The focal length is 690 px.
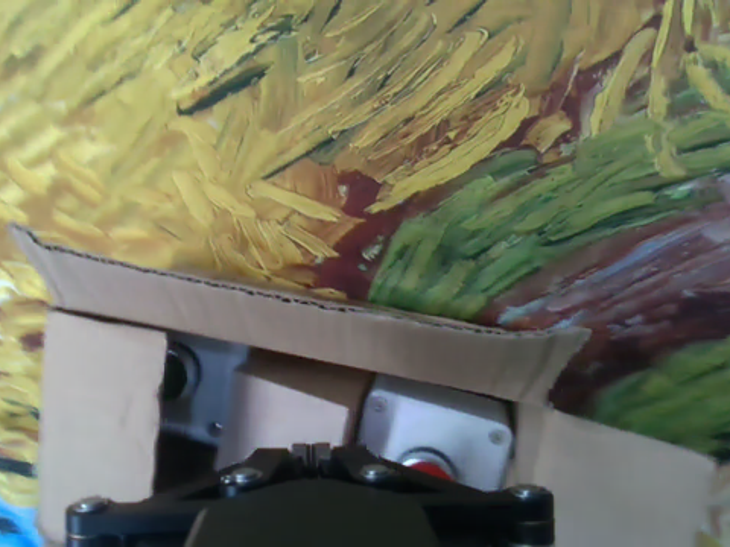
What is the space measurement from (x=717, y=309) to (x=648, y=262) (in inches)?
1.73

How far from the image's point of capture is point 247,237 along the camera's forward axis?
41.5cm

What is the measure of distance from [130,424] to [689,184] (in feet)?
1.022

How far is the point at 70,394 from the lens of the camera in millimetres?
286

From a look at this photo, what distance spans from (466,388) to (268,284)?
0.177 meters

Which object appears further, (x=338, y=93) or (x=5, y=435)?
(x=5, y=435)

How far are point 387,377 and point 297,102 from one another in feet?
0.557

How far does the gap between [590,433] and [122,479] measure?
194 mm

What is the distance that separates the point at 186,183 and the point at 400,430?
19.8cm

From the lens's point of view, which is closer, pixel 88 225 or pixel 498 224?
pixel 498 224

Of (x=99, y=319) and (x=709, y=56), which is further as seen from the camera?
(x=709, y=56)

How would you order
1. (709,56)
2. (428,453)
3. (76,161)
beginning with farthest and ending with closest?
1. (76,161)
2. (709,56)
3. (428,453)

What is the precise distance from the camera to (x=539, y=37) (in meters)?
0.383

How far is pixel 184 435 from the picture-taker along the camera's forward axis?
13.82 inches

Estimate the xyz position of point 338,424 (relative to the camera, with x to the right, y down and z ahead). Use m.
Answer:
(-0.012, 0.070, 0.317)

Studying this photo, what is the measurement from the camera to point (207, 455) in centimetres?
34.9

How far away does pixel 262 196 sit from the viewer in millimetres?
411

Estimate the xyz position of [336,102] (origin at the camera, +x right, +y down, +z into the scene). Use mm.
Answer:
(-16, -100, 399)

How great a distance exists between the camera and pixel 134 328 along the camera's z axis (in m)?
0.277

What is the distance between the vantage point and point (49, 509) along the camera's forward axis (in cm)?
29.6

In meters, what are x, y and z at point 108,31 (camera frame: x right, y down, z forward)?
(-0.155, -0.147, 0.408)

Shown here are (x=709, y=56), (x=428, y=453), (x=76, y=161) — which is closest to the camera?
(x=428, y=453)

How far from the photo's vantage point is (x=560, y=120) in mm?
387
